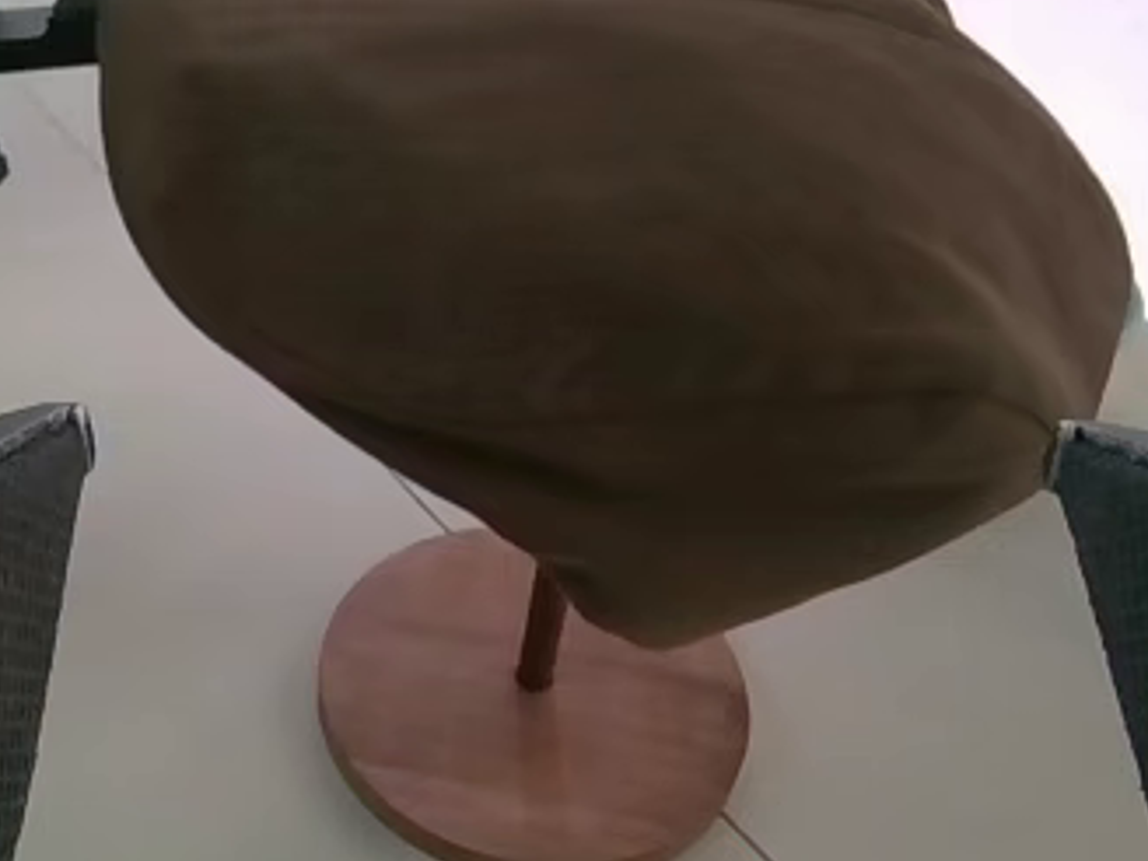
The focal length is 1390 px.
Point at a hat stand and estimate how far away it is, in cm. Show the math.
Location: (547, 754)
Edge pixels: (326, 633), (718, 811)
Span in the image = √((718 − 326)² + (811 − 633)²) = 431 px
Actual span ≈ 13.8 cm
Distance = focal length × actual span ÷ span in the image = 1390 × 13.8 ÷ 431 = 44.5 cm
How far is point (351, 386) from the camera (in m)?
0.28
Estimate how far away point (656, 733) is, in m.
0.45
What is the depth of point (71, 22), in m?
0.34
